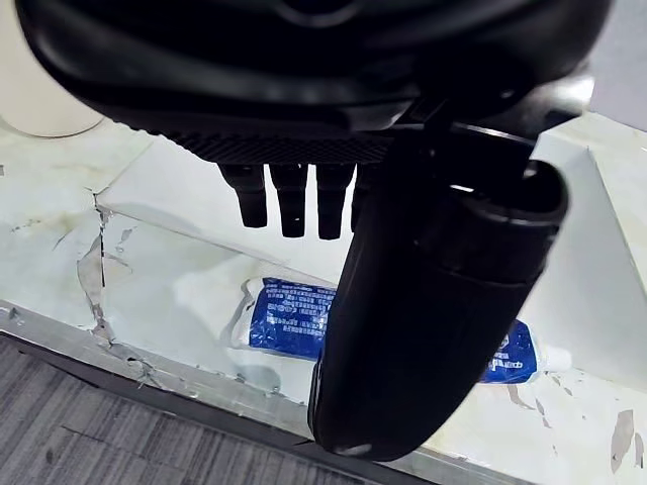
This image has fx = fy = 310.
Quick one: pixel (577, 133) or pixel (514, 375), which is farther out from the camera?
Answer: Pixel (577, 133)
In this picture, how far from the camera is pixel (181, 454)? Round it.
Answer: 78 centimetres
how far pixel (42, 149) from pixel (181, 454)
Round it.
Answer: 80 centimetres
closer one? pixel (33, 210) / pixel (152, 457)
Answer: Pixel (33, 210)
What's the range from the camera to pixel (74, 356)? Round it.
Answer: 19 centimetres
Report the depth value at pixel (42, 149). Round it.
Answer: 26 centimetres
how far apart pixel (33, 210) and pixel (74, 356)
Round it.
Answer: 12 centimetres
